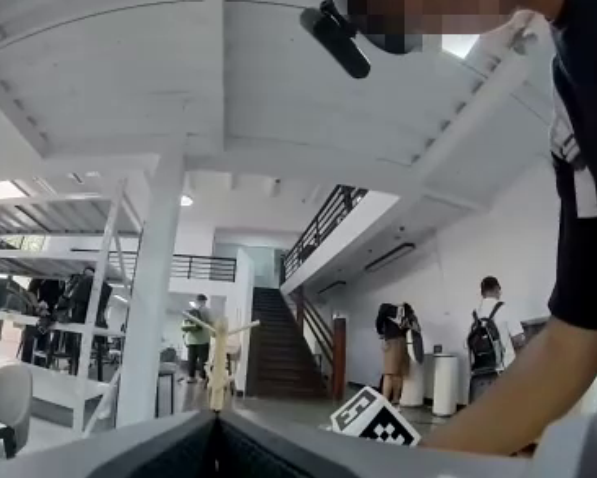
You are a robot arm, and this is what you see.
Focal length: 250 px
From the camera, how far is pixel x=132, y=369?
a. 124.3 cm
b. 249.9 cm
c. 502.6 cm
a

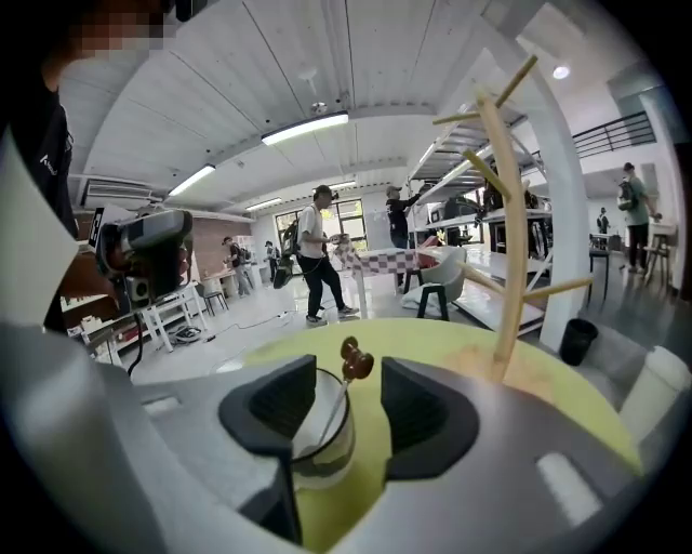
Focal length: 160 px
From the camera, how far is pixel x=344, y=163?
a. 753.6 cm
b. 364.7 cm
b

